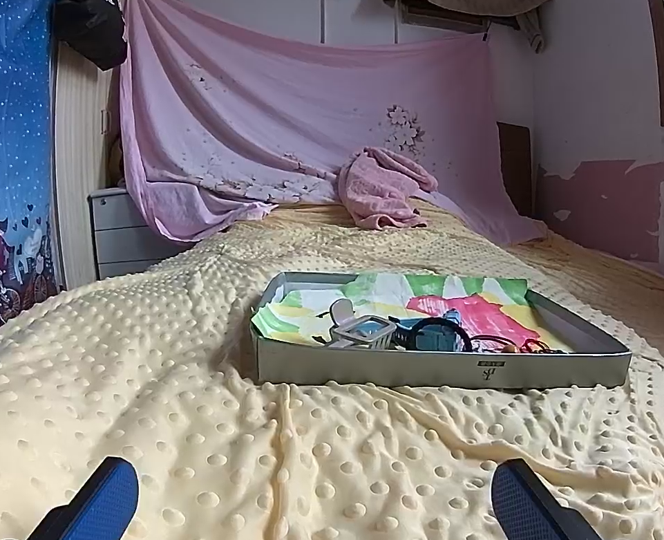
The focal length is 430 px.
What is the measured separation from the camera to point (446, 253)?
3.071ft

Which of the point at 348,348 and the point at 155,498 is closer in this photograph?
the point at 155,498

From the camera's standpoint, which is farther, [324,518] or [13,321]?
[13,321]

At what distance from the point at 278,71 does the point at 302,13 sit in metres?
0.358

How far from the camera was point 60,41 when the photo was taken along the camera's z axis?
107.3 cm

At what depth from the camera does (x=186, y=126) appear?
5.125 feet

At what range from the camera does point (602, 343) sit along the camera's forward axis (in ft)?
1.250

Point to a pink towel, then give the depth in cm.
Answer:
[383,184], 145.3 cm

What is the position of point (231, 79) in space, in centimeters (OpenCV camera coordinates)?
(-42.0, -84.1, 168.3)

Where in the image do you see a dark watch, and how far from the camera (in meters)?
(436, 336), 0.351 meters

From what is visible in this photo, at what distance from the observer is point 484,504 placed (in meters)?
0.196

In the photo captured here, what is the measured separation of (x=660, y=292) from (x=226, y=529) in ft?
3.955

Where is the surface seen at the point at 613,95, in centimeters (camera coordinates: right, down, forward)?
(106.4, -71.5, 127.1)

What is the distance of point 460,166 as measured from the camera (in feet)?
6.033

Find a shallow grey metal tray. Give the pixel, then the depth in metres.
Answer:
(432,370), 0.311 metres

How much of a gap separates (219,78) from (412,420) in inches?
70.06

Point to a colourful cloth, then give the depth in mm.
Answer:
(467,304), 531 mm

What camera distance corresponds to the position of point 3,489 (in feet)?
0.349

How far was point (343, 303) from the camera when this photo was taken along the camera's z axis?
1.679ft

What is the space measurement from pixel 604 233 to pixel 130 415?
5.575ft

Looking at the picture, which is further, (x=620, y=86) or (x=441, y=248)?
(x=620, y=86)
